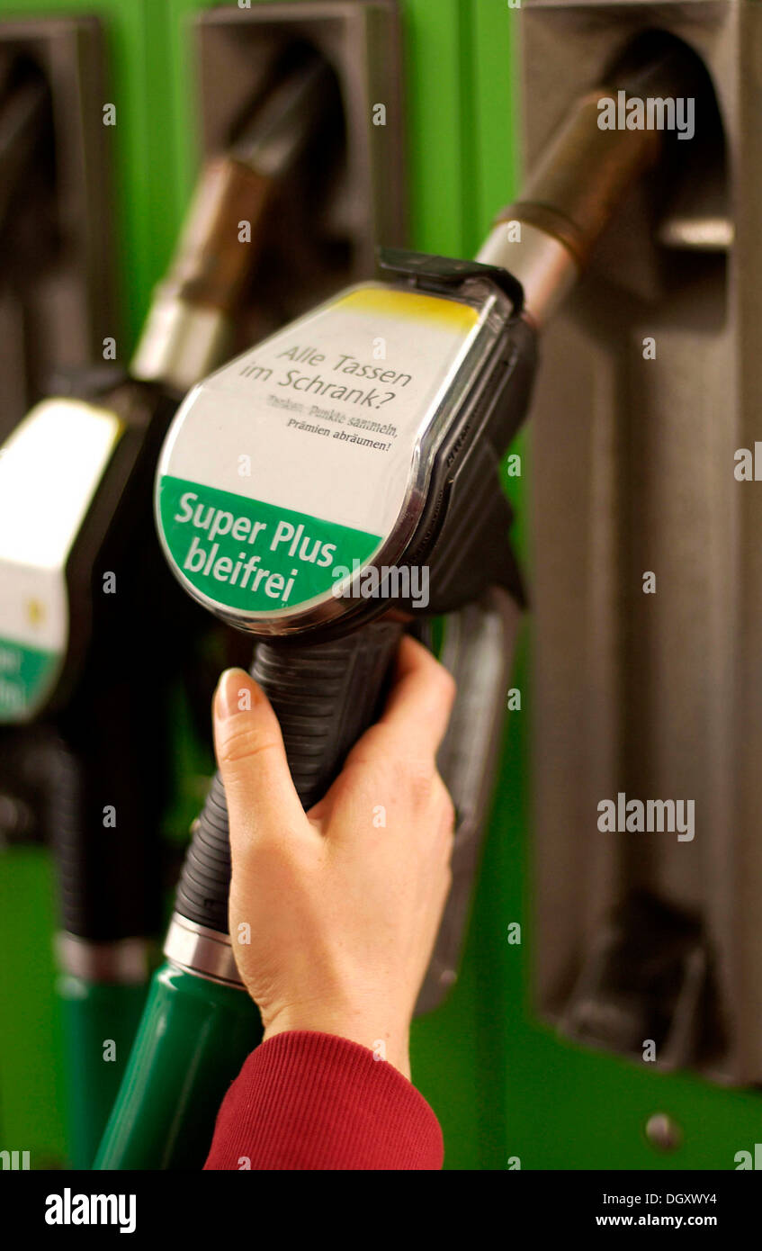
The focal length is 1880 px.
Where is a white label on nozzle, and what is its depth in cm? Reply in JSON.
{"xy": [306, 446], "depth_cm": 67.6}
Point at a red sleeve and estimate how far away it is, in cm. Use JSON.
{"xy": [322, 1110], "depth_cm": 67.7}
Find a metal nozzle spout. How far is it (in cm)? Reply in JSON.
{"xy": [587, 175], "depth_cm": 73.8}
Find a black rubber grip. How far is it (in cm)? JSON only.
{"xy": [310, 740], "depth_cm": 71.6}
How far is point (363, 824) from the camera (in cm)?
71.1
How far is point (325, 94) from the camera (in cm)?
86.9
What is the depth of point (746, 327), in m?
0.747
